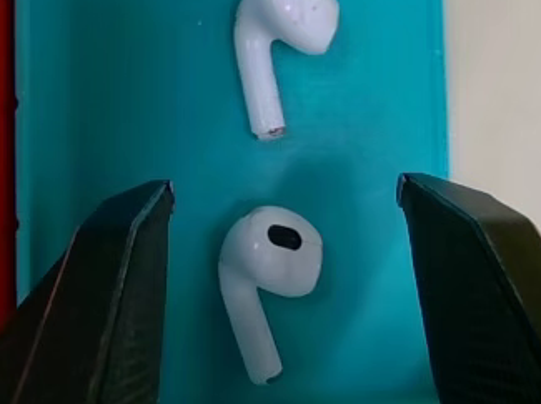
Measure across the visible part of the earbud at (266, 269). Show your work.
True size ≈ 2.7 cm
Edges: (237, 342), (290, 211)
Size in the image = √((290 − 237)² + (342 − 211)²) = 141 px
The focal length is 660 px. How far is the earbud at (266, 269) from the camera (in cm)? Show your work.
Depth = focal length × true size / size in the image = 660 × 2.7 / 141 = 12.6 cm
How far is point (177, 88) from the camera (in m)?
0.127
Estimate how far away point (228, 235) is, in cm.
12.4
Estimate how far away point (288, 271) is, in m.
0.118
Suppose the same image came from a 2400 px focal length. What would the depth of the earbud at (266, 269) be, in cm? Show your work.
Depth = focal length × true size / size in the image = 2400 × 2.7 / 141 = 46.0 cm
